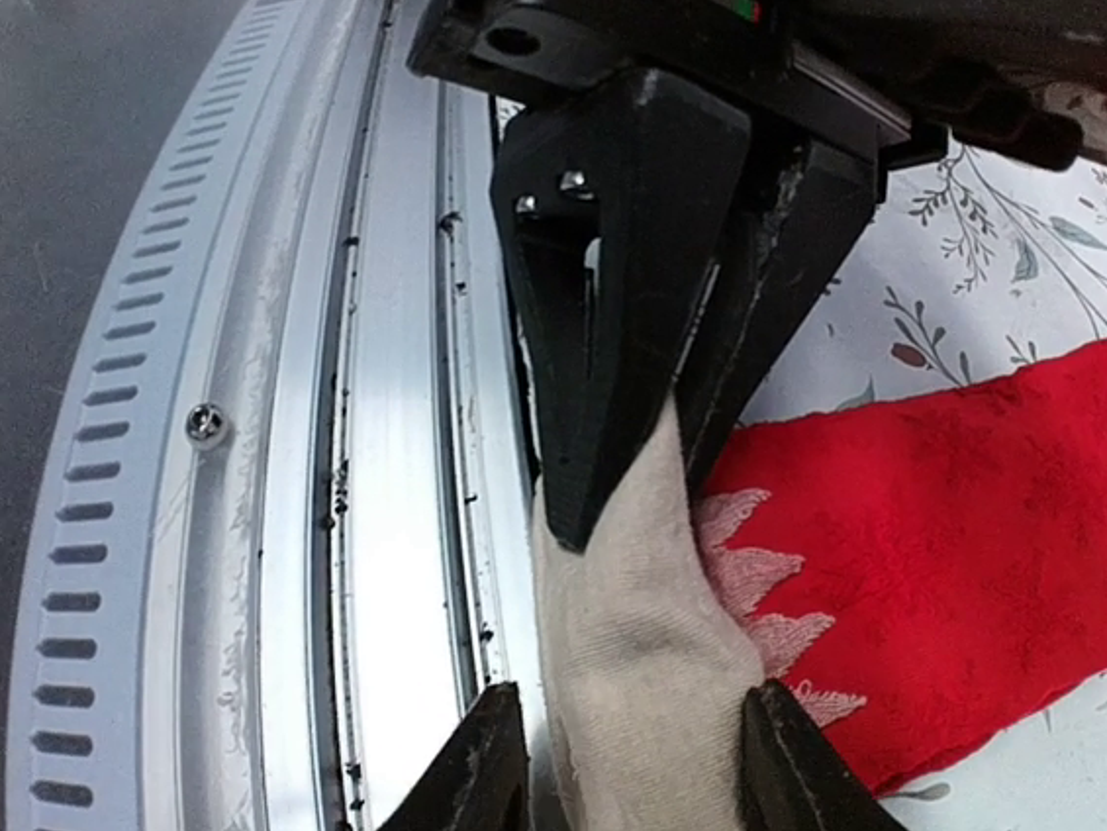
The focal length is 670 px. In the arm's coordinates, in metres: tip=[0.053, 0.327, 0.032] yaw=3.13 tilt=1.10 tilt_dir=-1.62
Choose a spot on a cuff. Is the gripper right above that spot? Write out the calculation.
Cuff: pixel (639, 665)
Going straight down, the gripper lands at: (633, 709)
Gap right in the picture ≈ 0.000 m
Gap up in the picture ≈ 0.006 m
Picture right, in the arm's axes = (cos(yaw), sin(yaw)) = (cos(3.13), sin(3.13)) = (-1.000, 0.012)
Picture up, in the arm's axes = (-sin(yaw), cos(yaw)) = (-0.012, -1.000)
Move = gap right × picture right + gap up × picture up = 0.000 × (-1.000, 0.012) + 0.006 × (-0.012, -1.000) = (0.000, -0.006) m
Target = tip + move = (0.053, 0.327) + (0.000, -0.006) = (0.053, 0.321) m
Length of the move = √(0.000² + (-0.006)²) = 0.006 m
Lined up (within 0.02 m)? 0.006 < 0.02, so yes
